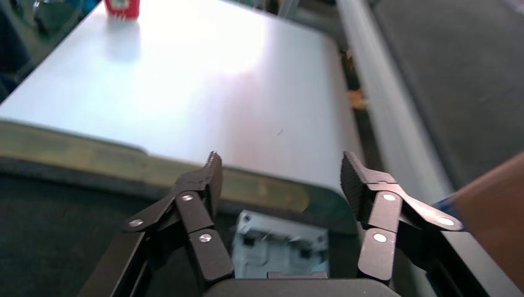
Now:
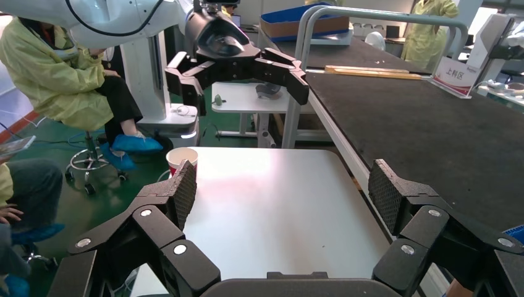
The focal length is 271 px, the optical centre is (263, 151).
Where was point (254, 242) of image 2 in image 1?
[190, 100]
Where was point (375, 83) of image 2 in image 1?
out of view
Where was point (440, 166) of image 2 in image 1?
[476, 55]
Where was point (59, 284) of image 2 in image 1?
on the gripper
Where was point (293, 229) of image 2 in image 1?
[249, 100]
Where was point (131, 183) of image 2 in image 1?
hidden
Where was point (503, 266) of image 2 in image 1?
on the gripper
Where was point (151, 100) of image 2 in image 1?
out of view
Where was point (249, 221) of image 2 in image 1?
[195, 75]
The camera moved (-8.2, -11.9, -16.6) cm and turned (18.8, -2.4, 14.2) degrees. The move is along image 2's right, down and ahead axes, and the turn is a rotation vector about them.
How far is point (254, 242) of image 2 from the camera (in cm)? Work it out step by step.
Match in image 1: (190, 100)
Lens distortion: small
Without the rotation = (190, 100) rotated by (-18.8, 2.4, -14.2) degrees = (203, 207)
Shift in x = 203 - 254 = -51 px
Pixels from centre = 203 - 263 = -60 px
Depth = (focal length * move right - pixels from centre * move ahead) / shift = (271 * (-8.2) - (-60) * (-16.6)) / (-51) = (-2222.2 - 996) / (-51) = -3218.2 / (-51) = 63.1 cm
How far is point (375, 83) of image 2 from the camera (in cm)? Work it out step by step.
Match in image 1: out of view, so can't triangulate
Depth by eye ≈ 107.1 cm
